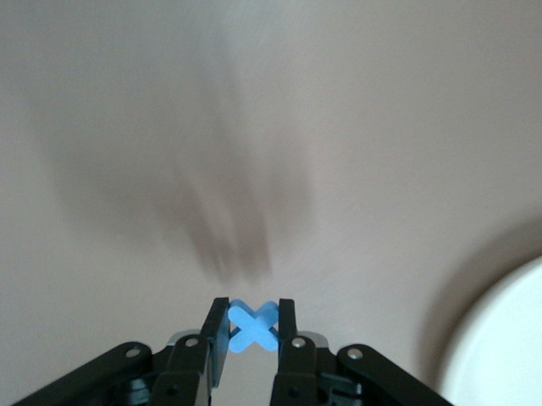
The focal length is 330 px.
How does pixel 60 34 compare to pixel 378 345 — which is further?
pixel 378 345

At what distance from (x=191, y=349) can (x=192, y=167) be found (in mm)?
100

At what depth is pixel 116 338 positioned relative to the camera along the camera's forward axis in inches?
7.79

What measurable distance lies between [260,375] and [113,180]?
0.149m

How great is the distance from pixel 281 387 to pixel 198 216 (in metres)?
0.118

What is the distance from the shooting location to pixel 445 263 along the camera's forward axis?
0.205 metres

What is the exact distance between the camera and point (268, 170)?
18.6cm

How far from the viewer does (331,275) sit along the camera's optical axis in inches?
7.90

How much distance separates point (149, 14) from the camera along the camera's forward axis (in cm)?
16.6

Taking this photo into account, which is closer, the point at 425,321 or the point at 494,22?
the point at 494,22

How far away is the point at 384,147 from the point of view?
188mm

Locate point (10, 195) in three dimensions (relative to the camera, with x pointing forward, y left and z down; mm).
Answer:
(177, 143, -6)

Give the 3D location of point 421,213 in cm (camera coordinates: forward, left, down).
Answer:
(19.8, -8.9, 0.4)

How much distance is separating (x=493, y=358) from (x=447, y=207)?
10.4 centimetres

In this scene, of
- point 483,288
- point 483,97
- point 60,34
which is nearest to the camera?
point 60,34

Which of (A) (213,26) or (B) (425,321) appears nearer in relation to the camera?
(A) (213,26)

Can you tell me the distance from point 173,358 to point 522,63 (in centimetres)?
23.3

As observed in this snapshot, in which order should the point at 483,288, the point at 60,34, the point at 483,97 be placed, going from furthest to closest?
the point at 483,288, the point at 483,97, the point at 60,34

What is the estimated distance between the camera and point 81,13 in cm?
16.3

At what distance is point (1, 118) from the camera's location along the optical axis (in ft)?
0.556

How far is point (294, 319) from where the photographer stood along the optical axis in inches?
5.55

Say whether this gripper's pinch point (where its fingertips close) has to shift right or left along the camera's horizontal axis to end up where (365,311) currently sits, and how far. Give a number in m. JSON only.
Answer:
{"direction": "right", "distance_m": 0.068}

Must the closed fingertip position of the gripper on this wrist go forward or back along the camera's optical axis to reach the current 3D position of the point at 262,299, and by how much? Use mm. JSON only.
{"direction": "forward", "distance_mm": 36}

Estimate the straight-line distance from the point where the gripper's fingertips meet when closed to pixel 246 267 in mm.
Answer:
41

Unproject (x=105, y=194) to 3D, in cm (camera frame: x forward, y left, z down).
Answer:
(18.1, 9.3, -0.7)

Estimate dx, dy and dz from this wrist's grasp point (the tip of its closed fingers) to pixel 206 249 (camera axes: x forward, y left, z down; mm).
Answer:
(27, 29, -37)

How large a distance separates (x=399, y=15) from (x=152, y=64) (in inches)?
5.28
